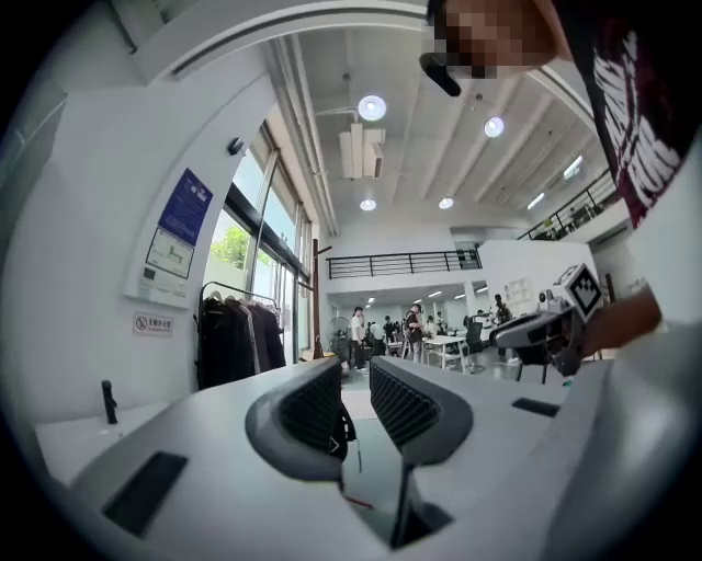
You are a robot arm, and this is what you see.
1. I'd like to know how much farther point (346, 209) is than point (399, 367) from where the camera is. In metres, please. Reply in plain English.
About 5.93 meters further away.
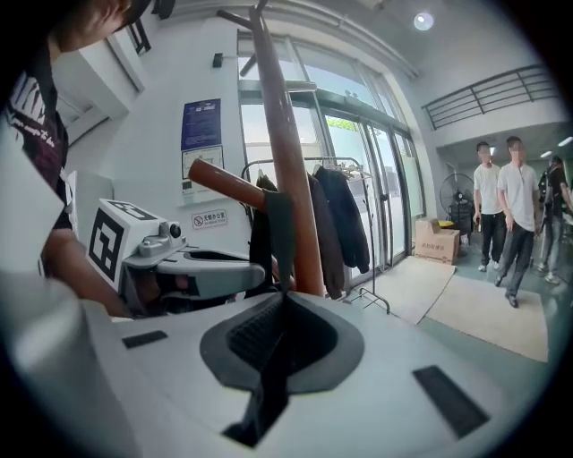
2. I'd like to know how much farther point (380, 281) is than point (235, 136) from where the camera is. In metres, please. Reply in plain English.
About 0.76 meters further away.
